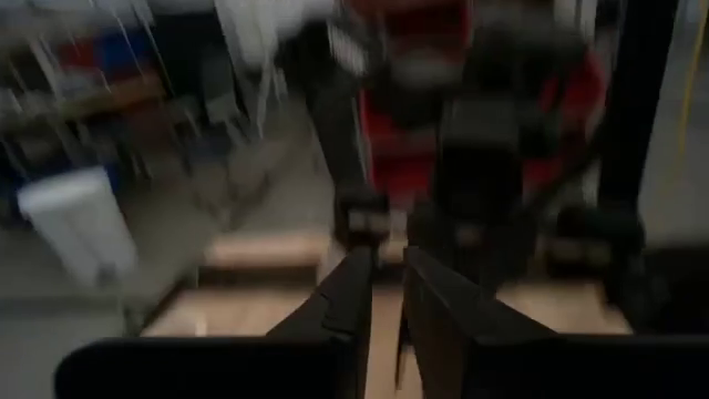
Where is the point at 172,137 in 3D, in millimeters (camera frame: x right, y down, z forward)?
(-1789, -627, 3457)

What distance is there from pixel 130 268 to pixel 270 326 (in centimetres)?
225.7

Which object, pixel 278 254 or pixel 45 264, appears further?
pixel 45 264

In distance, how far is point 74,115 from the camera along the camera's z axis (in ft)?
9.587

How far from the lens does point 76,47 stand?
156.86 inches

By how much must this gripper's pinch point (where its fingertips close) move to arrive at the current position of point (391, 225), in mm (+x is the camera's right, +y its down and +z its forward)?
(15, -3, 147)

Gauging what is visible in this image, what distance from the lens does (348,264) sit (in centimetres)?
9.3

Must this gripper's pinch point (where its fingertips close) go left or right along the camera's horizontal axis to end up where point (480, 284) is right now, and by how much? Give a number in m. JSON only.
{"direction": "right", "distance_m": 0.061}

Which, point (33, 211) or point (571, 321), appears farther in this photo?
point (33, 211)

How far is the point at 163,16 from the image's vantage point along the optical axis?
3.804 m

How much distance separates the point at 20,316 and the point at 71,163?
1451mm

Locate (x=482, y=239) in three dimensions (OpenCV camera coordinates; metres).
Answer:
(0.076, 0.022, 0.216)

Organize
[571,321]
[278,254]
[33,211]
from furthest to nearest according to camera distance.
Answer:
1. [33,211]
2. [278,254]
3. [571,321]

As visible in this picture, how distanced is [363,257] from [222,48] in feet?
15.004

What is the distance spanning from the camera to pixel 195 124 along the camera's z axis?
3199 millimetres

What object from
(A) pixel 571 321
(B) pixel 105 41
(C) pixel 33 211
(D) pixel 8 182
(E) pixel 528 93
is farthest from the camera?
(B) pixel 105 41

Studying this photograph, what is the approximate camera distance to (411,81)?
31.2 centimetres

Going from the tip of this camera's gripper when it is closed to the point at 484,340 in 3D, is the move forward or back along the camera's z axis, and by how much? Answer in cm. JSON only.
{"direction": "back", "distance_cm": 5.2}

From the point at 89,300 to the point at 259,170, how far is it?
6.104 feet

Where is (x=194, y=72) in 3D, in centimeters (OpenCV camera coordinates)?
(-175.2, -140.4, 384.3)

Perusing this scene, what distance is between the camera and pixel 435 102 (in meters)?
0.289

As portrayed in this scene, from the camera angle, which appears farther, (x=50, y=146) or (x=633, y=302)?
(x=50, y=146)

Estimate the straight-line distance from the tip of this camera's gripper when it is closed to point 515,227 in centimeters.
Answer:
13.2

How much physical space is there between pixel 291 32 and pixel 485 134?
34.0 centimetres

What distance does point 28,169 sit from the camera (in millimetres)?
2947

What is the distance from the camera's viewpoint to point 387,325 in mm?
528

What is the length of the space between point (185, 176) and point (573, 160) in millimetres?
4097
